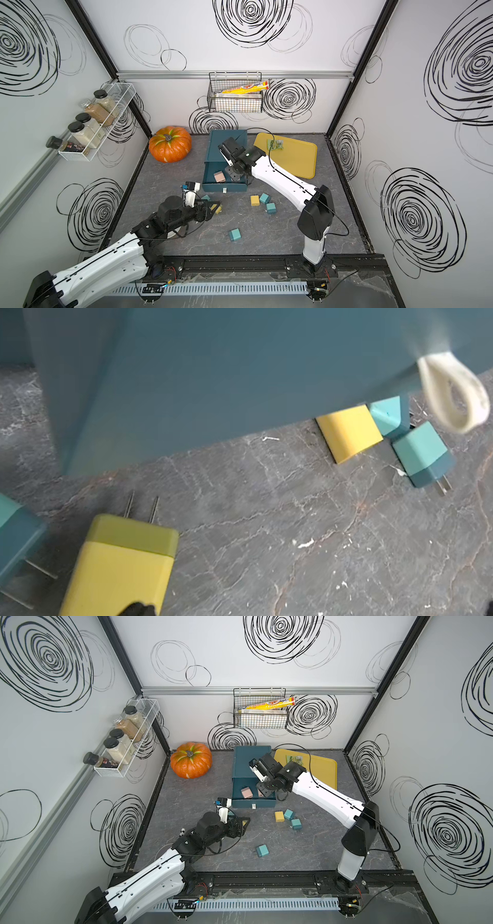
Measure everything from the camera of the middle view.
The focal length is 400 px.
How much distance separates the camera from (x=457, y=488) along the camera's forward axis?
0.37 meters

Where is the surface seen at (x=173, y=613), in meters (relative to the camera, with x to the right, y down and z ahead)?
(-0.036, 0.073, 0.236)

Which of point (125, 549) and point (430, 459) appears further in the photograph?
point (430, 459)

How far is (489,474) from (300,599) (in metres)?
0.27

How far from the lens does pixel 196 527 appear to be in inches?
10.05

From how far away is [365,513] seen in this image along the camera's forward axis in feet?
1.03

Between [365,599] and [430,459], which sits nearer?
[365,599]

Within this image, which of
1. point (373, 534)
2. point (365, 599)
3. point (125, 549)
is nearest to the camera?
point (125, 549)

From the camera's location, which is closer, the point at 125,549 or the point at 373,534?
the point at 125,549

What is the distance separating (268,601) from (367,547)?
0.298 ft

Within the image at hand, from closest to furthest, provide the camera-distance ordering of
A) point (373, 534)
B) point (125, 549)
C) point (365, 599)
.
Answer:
point (125, 549) → point (365, 599) → point (373, 534)

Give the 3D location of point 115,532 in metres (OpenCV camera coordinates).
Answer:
(-0.059, 0.029, 0.210)

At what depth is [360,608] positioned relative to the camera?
28.5cm

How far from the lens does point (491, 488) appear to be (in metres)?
0.40

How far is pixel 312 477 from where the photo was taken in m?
0.30

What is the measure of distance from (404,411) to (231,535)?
184mm

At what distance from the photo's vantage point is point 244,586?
25.6 cm

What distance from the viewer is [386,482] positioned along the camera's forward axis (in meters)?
0.33

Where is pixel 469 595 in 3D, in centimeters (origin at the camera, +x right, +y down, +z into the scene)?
(19.4, 10.8, 33.6)

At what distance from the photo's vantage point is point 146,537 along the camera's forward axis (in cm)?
21.5

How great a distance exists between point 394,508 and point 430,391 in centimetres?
24.3

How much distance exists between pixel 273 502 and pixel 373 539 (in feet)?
0.30

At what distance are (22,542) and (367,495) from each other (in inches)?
9.00
